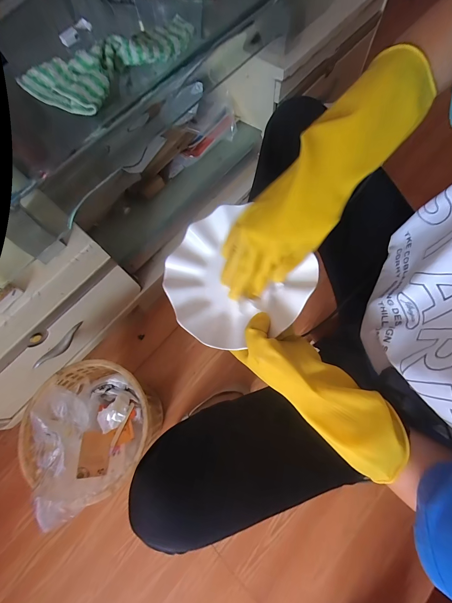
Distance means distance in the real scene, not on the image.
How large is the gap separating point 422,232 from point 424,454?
9.87 inches

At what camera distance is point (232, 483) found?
0.337 metres

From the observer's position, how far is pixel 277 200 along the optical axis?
11.19 inches

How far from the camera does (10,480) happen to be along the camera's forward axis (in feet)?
2.373

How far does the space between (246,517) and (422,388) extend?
9.61 inches

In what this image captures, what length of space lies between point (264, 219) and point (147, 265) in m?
0.569

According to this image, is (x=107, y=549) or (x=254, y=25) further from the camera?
(x=107, y=549)

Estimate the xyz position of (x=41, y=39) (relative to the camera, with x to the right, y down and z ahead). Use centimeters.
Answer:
(-43.0, -61.1, 63.1)

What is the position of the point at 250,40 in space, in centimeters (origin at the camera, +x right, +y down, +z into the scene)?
(5.5, -58.0, 60.1)

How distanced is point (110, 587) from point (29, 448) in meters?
0.418

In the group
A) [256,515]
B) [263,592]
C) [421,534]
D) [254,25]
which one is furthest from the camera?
[263,592]

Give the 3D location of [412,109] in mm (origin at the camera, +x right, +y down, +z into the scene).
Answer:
(178, -182, 257)

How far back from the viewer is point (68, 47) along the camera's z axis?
19.25 inches

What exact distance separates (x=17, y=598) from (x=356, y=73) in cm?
168.4

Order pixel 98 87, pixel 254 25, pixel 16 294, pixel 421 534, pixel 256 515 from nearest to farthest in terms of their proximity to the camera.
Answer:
pixel 421 534
pixel 256 515
pixel 98 87
pixel 16 294
pixel 254 25

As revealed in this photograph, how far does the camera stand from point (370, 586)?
59.6 cm

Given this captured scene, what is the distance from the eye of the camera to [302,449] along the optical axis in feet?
1.188

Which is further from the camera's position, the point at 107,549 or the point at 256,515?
the point at 107,549

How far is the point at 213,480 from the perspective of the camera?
1.109 ft

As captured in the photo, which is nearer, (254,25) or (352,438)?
(352,438)

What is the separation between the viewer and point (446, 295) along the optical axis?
283mm

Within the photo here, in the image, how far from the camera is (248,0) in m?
0.653

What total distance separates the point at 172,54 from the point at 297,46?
37.2cm
